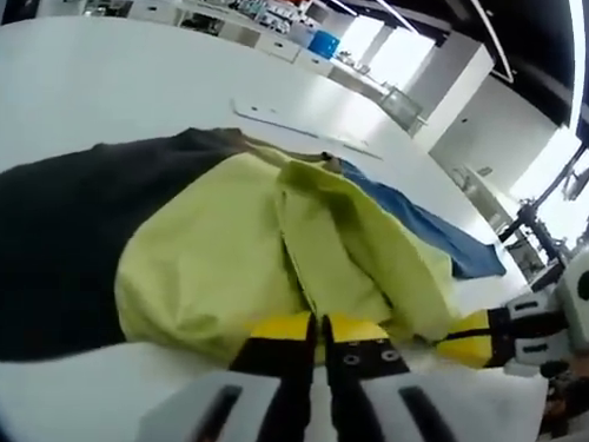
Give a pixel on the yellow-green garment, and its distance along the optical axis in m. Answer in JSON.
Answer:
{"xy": [247, 251], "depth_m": 0.147}

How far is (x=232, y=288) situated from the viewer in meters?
0.126

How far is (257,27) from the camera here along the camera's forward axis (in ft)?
6.051

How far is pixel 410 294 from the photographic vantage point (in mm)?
145

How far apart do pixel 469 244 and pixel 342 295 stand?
36.9cm

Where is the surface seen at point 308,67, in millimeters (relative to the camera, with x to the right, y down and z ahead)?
(101, -1439, 2018)

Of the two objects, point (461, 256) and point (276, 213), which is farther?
point (461, 256)

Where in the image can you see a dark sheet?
[35, 251]

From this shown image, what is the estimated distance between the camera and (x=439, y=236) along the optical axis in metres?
0.319

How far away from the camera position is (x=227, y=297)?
4.74 inches

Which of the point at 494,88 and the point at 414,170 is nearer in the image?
the point at 414,170

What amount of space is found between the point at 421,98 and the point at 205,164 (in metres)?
4.618

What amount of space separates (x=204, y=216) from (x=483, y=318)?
9.09 inches

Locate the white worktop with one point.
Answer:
(71, 85)

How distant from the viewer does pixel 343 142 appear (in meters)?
0.389

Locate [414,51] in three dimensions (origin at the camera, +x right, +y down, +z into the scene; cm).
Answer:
(264.9, -386.2, 418.1)

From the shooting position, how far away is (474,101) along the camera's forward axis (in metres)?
3.687

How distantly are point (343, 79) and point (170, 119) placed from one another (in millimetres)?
3002

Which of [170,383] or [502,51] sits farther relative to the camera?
[502,51]

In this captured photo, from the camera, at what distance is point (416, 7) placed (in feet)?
10.094
